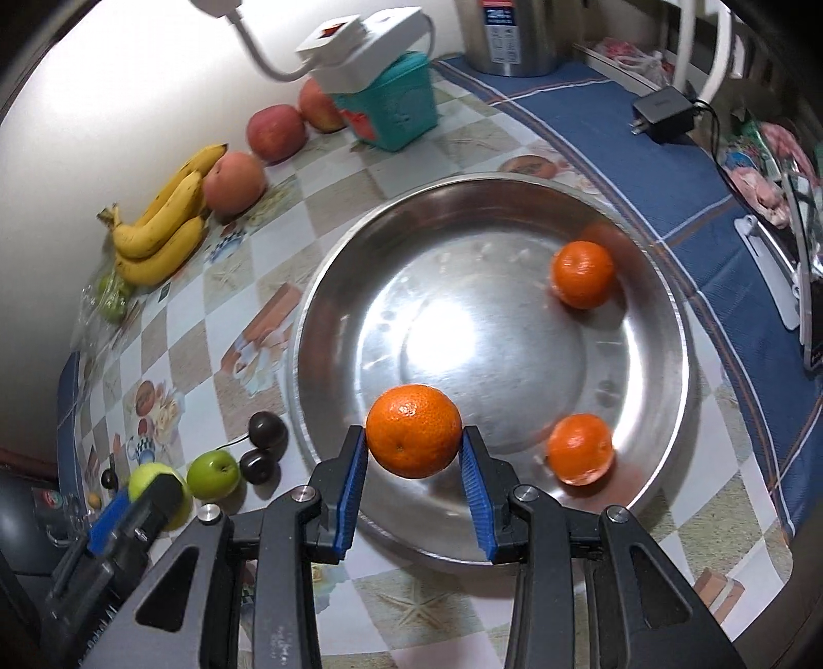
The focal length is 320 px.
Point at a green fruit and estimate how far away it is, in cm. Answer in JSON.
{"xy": [153, 470], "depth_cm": 11.1}
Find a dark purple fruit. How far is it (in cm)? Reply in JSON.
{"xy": [267, 430], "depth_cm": 18.6}
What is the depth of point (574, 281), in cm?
15.1
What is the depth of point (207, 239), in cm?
29.8
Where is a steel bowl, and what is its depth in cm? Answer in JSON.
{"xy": [435, 291], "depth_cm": 20.2}
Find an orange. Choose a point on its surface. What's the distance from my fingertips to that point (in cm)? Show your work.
Where the fingertips would meet: at (412, 441), depth ≈ 12.9 cm
Orange: at (412, 423), depth ≈ 10.8 cm
Ahead = object depth - fingertip depth = 10.8 - 12.9 = -2.1 cm
Right of the fingertips ≈ 0.0 cm
Down from the fingertips ≈ -1.2 cm
Distance = sqrt(ahead^2 + right^2 + down^2) = sqrt((-2.1)^2 + 0.0^2 + (-1.2)^2) = 2.4 cm
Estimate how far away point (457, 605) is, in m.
0.142
